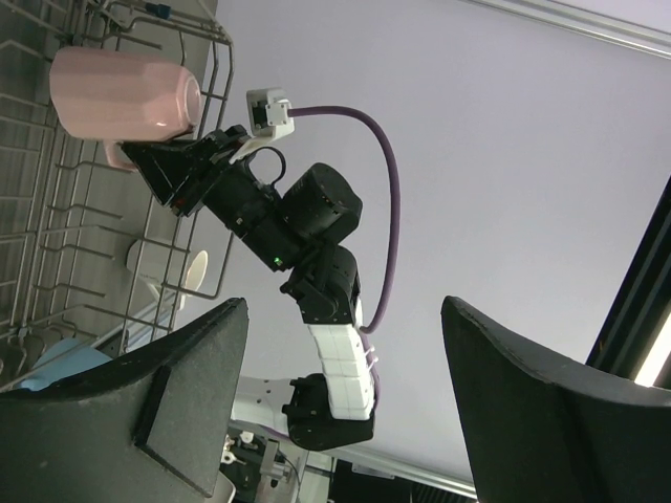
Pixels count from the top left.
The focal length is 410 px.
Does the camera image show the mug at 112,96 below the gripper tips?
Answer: No.
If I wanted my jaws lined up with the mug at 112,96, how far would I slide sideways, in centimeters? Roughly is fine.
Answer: Approximately 20 cm left.
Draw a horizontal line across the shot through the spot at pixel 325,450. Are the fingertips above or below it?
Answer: The fingertips appear above the spot at pixel 325,450 in the shot.
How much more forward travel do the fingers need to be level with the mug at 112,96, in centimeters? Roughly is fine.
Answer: About 24 cm.
